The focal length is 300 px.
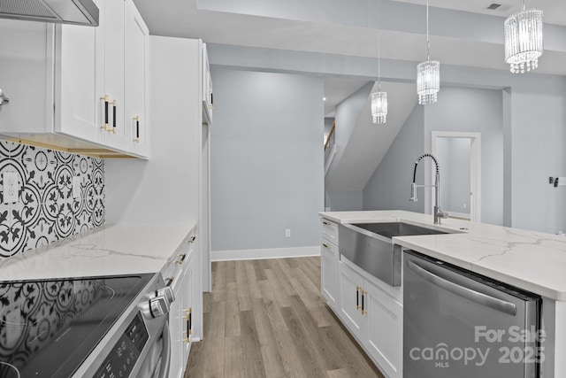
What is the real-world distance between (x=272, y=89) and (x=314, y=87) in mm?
700

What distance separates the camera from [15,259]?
1.21m

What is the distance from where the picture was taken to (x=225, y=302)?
302 cm

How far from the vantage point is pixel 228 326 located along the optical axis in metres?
2.51

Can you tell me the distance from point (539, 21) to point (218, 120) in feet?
12.5

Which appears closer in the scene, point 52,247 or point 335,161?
point 52,247

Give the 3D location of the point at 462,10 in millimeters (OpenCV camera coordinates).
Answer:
(1977, -1972, 3285)

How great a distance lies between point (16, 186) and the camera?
4.11ft

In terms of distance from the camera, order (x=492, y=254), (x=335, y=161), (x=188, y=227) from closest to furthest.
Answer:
(x=492, y=254) < (x=188, y=227) < (x=335, y=161)

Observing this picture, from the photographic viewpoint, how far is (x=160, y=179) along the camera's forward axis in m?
2.13

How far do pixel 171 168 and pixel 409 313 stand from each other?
175 centimetres

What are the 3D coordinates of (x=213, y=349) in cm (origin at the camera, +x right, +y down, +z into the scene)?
(-50, 116, 216)

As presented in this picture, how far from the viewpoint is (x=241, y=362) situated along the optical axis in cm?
201

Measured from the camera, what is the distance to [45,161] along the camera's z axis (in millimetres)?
1453

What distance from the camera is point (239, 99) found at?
15.4 feet

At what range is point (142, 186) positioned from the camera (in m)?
2.10

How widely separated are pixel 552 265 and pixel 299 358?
1575 mm

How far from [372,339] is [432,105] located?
17.0ft

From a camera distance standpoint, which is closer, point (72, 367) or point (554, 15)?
point (72, 367)

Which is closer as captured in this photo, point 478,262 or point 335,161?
point 478,262

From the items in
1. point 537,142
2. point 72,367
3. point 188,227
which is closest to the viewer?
point 72,367

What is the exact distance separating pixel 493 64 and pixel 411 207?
110 inches

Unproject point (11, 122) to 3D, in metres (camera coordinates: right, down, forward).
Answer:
(-0.87, -0.21, 0.95)
